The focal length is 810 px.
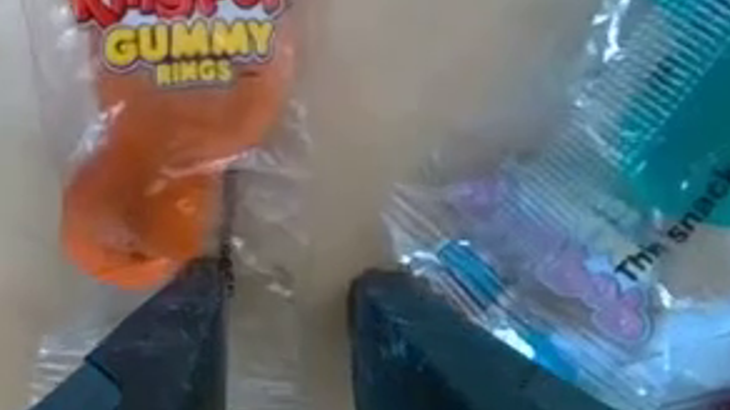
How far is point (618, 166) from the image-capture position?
103 millimetres

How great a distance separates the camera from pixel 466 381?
0.247 ft

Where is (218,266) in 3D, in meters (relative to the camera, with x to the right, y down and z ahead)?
(-0.019, 0.008, 0.101)

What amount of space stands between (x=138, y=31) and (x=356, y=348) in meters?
0.048

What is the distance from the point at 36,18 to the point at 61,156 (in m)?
0.019

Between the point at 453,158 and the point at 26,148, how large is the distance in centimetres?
5.8

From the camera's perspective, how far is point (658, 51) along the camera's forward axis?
9.8 cm

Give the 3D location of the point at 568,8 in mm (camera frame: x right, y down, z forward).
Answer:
(24, -24, 101)

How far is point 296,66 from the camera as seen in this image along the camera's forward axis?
0.337ft

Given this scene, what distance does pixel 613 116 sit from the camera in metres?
0.102

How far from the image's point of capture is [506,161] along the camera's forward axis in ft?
0.348

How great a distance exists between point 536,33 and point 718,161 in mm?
25

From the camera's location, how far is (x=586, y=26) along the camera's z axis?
0.334ft

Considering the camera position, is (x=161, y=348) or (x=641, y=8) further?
(x=641, y=8)

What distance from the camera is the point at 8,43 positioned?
0.103 meters

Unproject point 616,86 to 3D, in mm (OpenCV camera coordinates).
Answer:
(29, -14, 101)

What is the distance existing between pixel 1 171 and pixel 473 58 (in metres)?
0.066

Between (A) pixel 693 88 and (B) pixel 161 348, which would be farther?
(A) pixel 693 88

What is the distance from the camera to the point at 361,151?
0.348 ft

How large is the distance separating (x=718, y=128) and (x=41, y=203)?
0.280 ft
